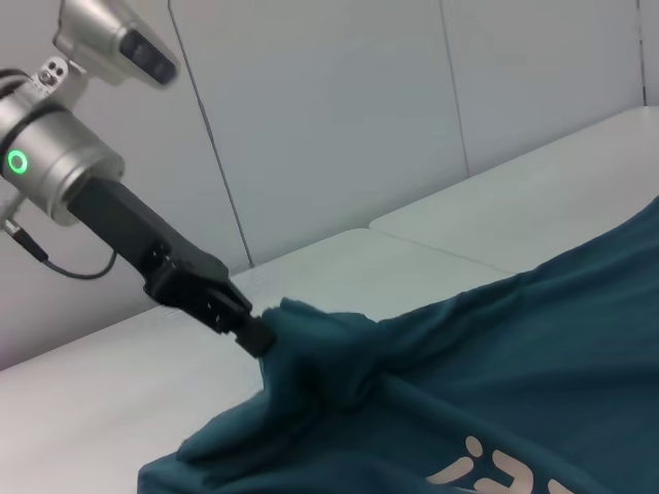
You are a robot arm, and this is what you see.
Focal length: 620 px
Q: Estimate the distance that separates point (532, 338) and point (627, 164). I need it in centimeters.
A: roughly 48.3 centimeters
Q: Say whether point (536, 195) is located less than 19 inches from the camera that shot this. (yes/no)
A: no
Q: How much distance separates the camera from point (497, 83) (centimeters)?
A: roughly 101.7 centimeters
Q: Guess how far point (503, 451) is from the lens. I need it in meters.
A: roughly 0.388 meters
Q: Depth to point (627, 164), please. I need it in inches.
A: roughly 34.8 inches
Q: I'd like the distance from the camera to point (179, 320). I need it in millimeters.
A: roughly 785 millimeters
